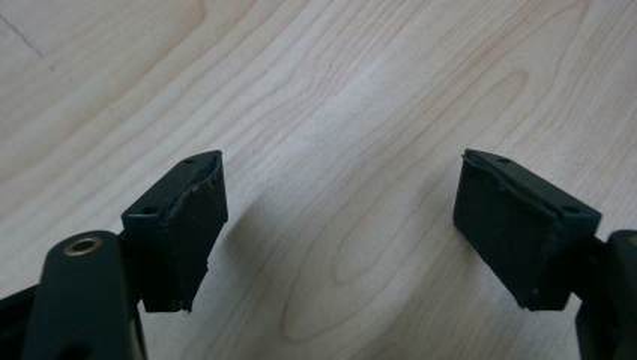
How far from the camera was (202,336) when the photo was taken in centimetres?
9.4

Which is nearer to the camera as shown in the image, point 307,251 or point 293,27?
point 307,251

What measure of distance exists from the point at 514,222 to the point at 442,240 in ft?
0.104

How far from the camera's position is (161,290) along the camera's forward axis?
0.067m

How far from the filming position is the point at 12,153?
12.3 cm

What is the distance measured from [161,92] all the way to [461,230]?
123 mm

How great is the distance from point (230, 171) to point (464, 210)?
7.6 centimetres

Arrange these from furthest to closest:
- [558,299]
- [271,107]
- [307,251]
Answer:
[271,107]
[307,251]
[558,299]

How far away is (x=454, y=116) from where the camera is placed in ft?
0.384

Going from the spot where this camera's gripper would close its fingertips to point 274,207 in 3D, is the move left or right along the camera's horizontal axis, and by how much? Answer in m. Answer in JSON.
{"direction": "left", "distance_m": 0.019}

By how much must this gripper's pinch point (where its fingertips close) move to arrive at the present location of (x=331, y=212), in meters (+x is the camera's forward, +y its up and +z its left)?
(-0.001, -0.015, 0.001)

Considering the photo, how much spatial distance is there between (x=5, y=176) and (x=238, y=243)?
9.4cm

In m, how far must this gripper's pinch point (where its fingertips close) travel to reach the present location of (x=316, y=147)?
0.012

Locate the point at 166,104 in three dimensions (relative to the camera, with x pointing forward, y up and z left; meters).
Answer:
(0.128, 0.030, 0.060)

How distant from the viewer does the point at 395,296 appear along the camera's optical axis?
0.095 m

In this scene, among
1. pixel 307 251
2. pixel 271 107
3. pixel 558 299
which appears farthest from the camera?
pixel 271 107

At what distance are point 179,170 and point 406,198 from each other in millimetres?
69

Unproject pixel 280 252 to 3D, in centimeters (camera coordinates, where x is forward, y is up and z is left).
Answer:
(10.2, -2.3, 1.2)

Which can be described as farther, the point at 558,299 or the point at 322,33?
the point at 322,33

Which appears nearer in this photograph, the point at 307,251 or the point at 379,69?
the point at 307,251

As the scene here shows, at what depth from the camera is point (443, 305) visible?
9.3 cm

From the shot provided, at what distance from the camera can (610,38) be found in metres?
0.126

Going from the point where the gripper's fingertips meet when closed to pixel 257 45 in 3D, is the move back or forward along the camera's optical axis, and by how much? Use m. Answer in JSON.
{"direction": "forward", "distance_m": 0.029}

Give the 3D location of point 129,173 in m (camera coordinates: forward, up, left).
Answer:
(0.117, 0.003, 0.068)

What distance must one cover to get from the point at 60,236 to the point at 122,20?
0.100 meters

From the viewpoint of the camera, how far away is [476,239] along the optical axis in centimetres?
8.6

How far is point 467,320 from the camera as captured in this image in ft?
0.300
